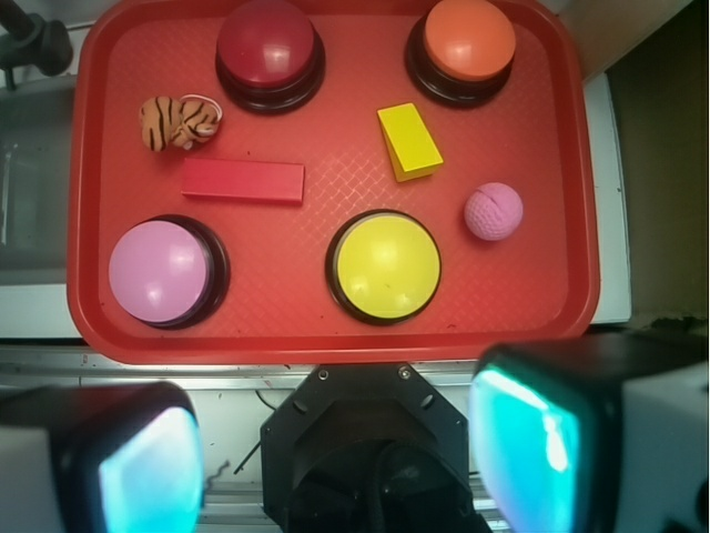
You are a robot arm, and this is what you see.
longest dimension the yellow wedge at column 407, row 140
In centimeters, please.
roughly 6.2 cm

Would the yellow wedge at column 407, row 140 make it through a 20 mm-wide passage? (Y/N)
N

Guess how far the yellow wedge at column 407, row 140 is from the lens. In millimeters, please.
roughly 275 mm

